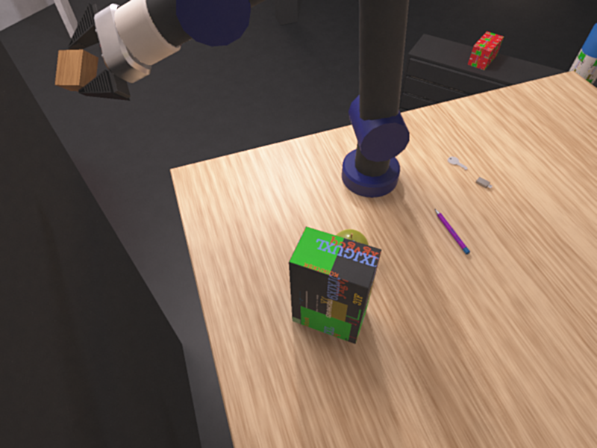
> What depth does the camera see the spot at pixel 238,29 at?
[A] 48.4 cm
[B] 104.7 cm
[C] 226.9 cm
A
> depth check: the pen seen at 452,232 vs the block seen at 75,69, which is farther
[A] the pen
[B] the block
A
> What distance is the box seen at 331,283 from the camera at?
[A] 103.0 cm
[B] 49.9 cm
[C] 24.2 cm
B
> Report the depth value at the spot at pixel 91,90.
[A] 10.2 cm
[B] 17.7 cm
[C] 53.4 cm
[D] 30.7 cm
C
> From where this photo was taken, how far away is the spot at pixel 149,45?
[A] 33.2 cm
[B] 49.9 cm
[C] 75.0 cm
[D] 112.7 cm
B
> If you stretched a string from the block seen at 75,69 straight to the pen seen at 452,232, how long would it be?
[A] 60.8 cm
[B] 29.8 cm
A
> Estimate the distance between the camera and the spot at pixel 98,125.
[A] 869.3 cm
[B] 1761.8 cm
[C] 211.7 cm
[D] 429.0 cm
C
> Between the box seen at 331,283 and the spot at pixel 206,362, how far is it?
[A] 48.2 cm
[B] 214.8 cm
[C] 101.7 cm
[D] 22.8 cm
C
